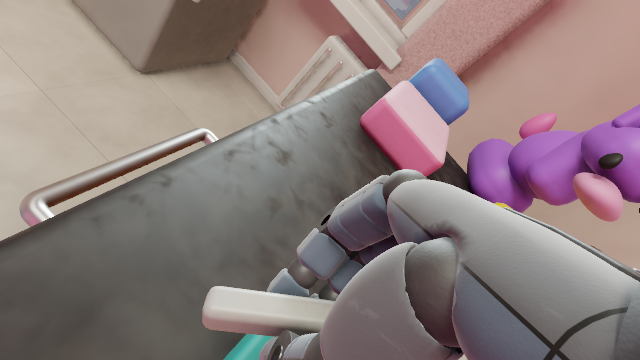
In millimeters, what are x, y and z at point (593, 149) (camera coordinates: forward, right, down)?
(537, 449, -50)

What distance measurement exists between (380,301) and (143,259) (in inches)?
8.04

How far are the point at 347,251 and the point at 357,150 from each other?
1.329 ft

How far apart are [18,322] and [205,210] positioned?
0.133 m

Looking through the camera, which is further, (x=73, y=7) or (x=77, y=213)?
(x=73, y=7)

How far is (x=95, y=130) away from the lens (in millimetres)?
1194

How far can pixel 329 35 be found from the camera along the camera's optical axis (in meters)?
1.772

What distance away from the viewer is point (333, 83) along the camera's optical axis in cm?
169.5

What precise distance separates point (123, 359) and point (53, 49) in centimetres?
154.2

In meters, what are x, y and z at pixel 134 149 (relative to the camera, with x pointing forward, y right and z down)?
(1.256, -0.712, -0.117)

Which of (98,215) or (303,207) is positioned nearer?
(98,215)

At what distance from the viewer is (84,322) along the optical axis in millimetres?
184

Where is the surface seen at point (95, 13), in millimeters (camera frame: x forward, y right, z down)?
(1426, -978, -725)

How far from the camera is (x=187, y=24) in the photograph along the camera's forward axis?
56.82 inches

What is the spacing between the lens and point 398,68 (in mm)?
1519

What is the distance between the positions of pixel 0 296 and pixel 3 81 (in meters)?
1.319

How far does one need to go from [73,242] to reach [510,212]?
0.235 m

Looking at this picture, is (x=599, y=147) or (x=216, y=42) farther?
(x=216, y=42)

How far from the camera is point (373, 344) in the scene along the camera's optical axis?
7.1 cm

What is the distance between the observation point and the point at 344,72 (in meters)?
1.651

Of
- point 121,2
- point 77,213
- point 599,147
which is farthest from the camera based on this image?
point 121,2

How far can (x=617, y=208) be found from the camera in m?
0.488

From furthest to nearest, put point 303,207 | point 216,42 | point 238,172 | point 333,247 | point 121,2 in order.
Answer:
1. point 216,42
2. point 121,2
3. point 303,207
4. point 238,172
5. point 333,247
